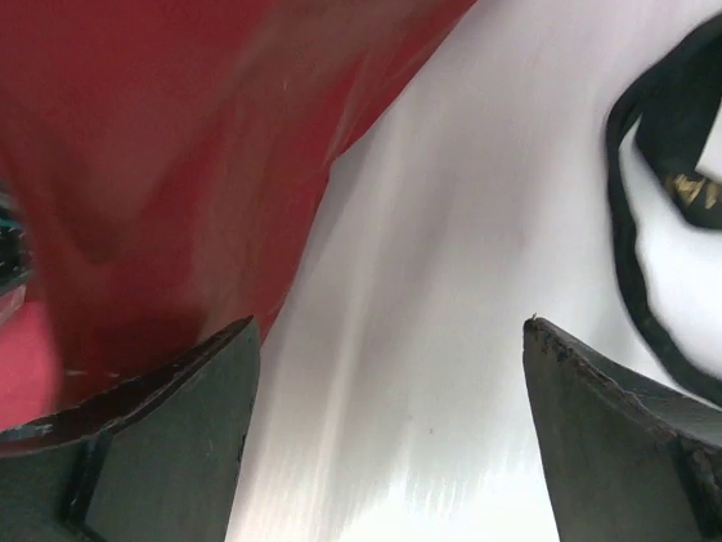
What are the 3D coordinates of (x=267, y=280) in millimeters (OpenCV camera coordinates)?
(-34, 3, 207)

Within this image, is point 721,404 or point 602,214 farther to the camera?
point 602,214

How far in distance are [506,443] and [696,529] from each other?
13.9 centimetres

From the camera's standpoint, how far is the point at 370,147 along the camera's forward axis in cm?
23.0

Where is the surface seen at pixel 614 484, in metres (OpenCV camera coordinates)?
(0.040, 0.033, 0.084)

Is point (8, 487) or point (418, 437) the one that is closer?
point (8, 487)

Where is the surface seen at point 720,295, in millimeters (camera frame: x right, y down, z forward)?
(125, 9, 185)

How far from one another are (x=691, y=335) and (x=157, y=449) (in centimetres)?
17.6

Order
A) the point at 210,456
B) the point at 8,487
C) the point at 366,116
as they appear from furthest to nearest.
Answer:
the point at 366,116 > the point at 210,456 > the point at 8,487

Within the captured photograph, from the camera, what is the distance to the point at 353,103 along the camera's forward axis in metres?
0.21

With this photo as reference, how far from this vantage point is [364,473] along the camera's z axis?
208 millimetres

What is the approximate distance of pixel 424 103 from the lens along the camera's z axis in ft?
0.74

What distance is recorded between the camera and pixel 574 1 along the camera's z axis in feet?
0.71

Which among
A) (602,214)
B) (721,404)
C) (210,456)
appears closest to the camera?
(210,456)

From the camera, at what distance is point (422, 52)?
0.740 ft

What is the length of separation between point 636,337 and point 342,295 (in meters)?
0.11

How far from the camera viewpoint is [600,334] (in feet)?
0.64

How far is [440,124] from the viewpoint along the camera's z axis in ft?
0.73

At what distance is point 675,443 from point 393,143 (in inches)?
7.05

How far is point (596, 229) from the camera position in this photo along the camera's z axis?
0.20 metres

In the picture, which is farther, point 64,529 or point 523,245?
point 523,245

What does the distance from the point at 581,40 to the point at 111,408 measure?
0.691 feet

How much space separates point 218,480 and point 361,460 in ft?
0.34
